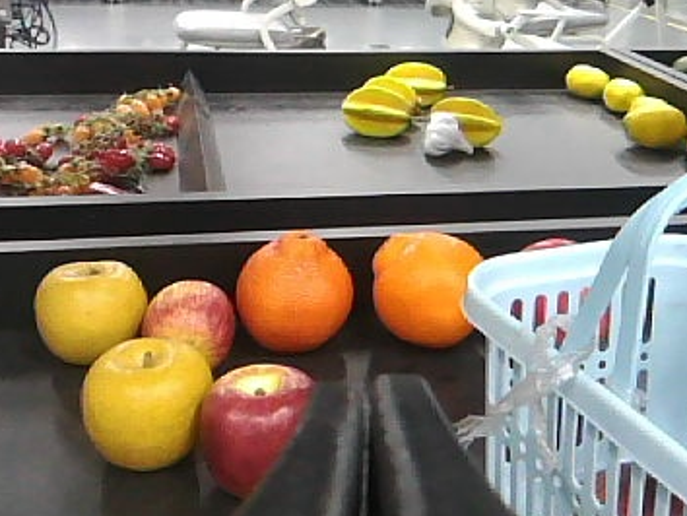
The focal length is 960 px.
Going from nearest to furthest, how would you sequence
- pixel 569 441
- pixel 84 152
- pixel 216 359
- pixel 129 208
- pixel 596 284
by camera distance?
pixel 596 284
pixel 569 441
pixel 216 359
pixel 129 208
pixel 84 152

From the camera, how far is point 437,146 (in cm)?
126.6

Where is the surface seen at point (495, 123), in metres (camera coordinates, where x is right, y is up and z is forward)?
(0.207, 0.183, 1.287)

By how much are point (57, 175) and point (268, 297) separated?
1.474ft

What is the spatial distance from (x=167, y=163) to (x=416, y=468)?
113.9cm

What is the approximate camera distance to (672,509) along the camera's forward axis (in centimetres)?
43.4

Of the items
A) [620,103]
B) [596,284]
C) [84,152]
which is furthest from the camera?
[620,103]

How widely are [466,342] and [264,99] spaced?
2.772 feet

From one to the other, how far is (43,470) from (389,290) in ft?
0.937

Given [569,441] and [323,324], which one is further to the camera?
[323,324]

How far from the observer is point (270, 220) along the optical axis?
0.915m

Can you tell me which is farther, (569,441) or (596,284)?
(569,441)

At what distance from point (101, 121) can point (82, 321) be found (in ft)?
2.039

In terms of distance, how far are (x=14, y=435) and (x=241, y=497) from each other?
6.82 inches

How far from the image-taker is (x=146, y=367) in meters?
0.618

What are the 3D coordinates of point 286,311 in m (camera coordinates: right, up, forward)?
(-0.043, -0.041, 0.741)

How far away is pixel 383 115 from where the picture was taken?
1.333 metres

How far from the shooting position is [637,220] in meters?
0.409

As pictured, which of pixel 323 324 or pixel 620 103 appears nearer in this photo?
pixel 323 324

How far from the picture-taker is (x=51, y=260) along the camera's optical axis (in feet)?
2.571

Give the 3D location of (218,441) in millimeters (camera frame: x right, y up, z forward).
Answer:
(-73, -108, 576)

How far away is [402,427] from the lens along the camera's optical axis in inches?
3.99

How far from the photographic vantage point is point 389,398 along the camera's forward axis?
0.110 meters
